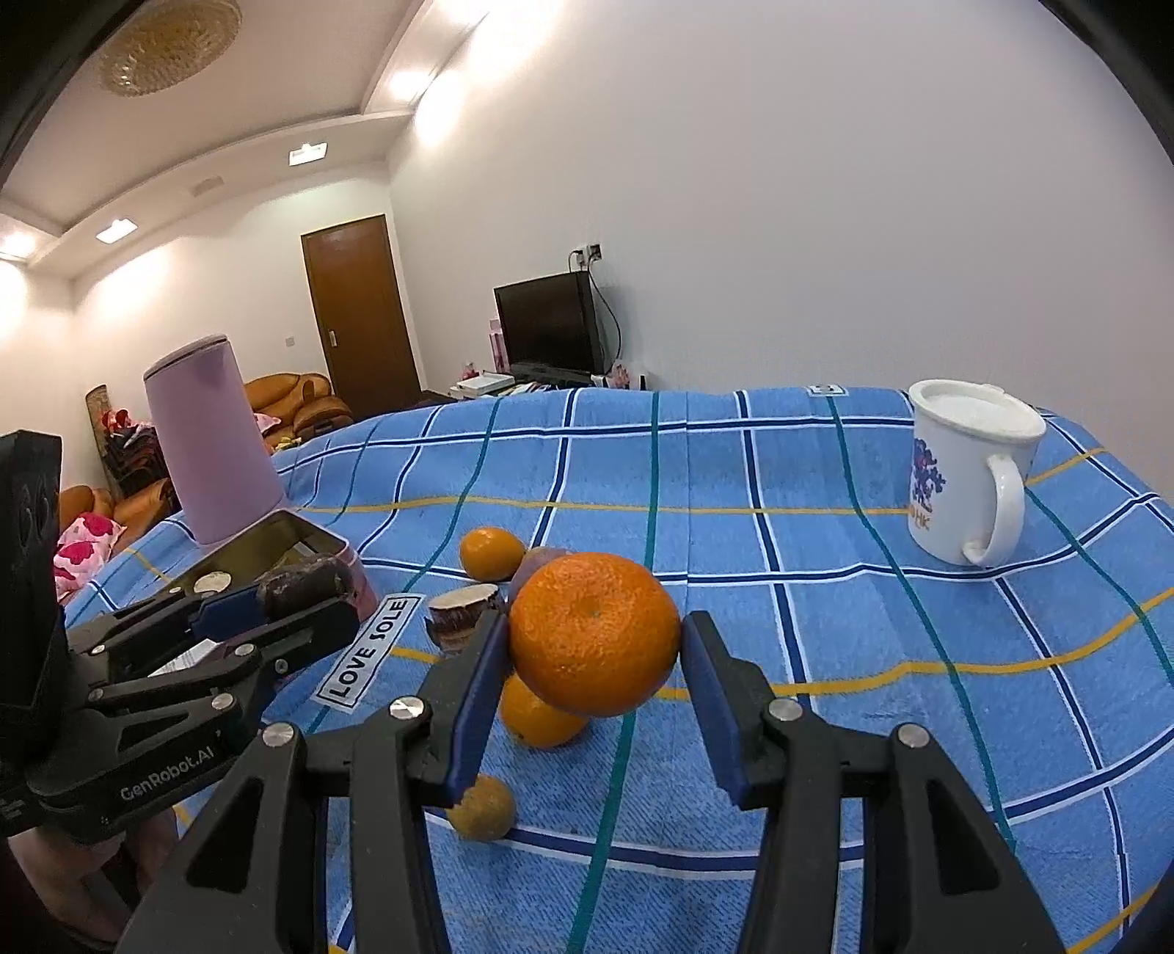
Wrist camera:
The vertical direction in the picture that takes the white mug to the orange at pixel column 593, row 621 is down.
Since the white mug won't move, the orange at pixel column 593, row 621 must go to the right in the image to meet it.
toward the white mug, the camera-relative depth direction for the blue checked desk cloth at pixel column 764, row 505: closer
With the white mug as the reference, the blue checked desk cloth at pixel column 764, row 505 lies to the left in the picture.
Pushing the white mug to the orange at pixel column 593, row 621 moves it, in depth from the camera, closer
